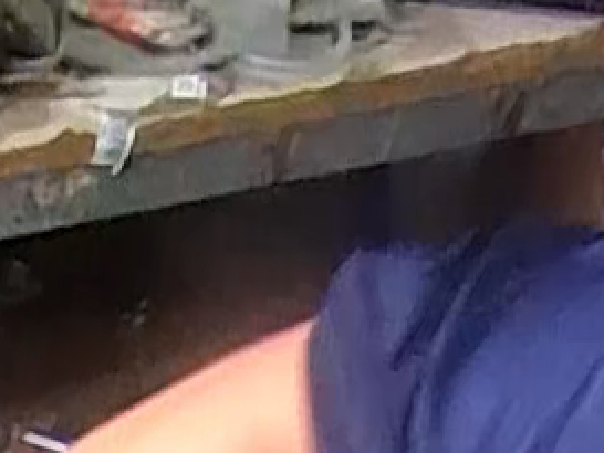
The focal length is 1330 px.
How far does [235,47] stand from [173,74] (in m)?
0.033

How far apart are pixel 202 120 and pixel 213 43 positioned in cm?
4.0

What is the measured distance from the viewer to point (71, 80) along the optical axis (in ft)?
2.064

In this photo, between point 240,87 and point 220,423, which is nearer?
point 220,423

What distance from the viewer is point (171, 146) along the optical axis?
2.065ft

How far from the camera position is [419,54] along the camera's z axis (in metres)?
0.693

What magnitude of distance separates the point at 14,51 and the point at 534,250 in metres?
0.349

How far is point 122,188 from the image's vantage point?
0.628 meters

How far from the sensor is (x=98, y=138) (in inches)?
24.00

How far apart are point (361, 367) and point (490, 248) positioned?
48 millimetres

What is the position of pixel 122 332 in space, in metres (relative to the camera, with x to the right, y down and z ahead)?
(-0.155, 0.092, 1.149)

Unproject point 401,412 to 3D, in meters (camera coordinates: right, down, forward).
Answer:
(0.026, 0.048, 0.349)

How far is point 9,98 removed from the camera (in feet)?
2.032

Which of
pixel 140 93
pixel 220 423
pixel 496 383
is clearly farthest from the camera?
pixel 140 93

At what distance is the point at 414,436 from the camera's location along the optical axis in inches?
13.50

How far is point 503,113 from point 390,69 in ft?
0.244

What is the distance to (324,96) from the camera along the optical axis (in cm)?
64.9

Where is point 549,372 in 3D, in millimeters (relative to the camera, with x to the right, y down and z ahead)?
(59, 35, 322)

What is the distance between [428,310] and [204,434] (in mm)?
93

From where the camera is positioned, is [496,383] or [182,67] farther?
[182,67]

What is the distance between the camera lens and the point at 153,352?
1.167m

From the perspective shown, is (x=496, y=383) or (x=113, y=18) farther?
(x=113, y=18)

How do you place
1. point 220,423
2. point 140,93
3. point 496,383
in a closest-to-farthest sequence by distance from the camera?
point 496,383
point 220,423
point 140,93
